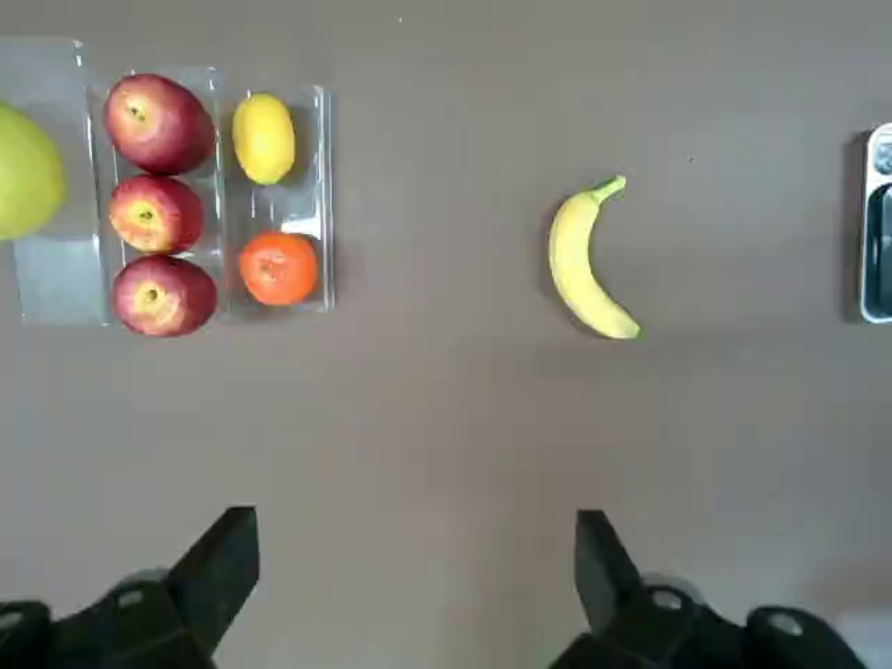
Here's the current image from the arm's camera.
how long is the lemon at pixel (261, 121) about 0.081 metres
